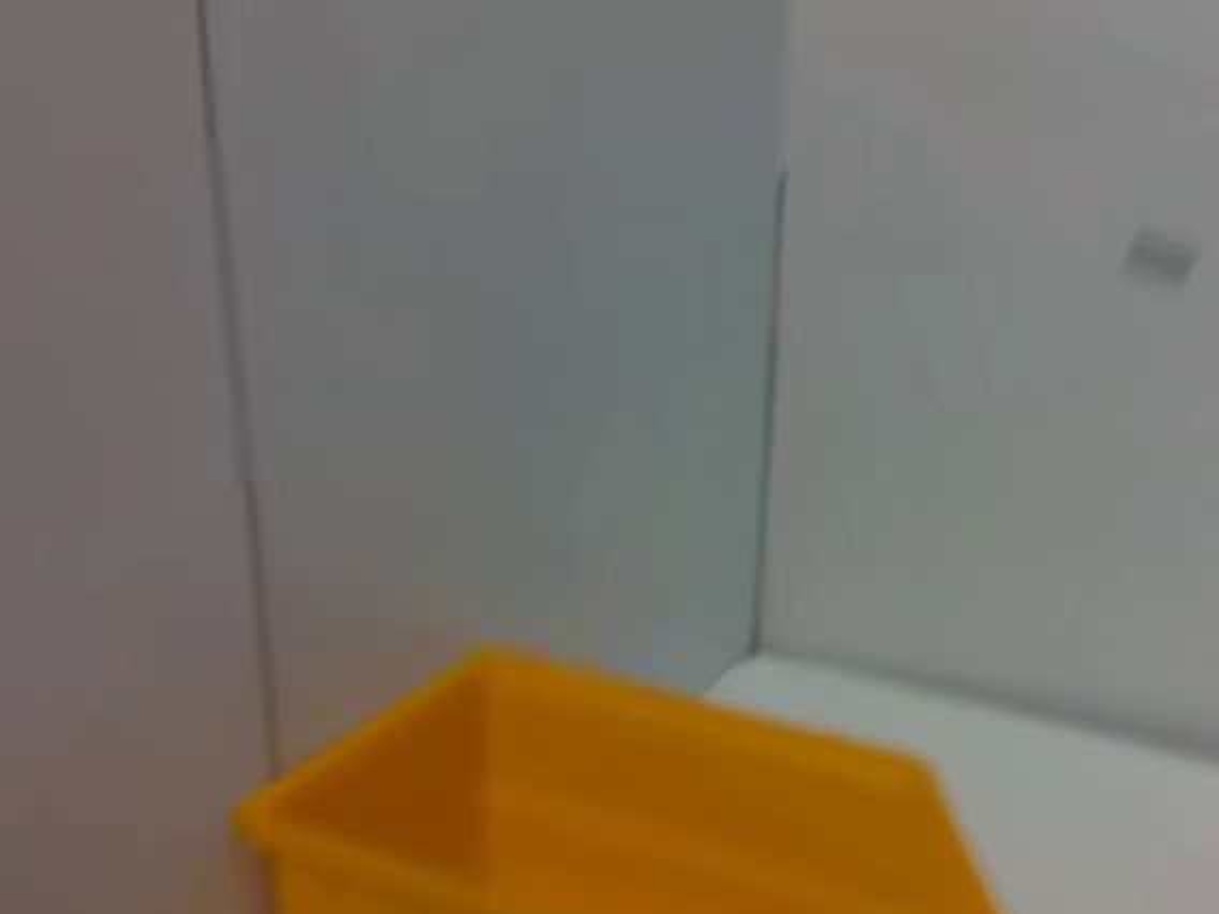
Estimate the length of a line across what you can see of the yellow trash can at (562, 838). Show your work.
Real size: about 23.6 cm
Edges: (243, 838), (960, 838)
Apparent size = 960 - 243 = 717 px
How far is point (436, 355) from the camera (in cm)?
46.0
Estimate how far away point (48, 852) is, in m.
0.347
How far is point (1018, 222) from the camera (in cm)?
66.1
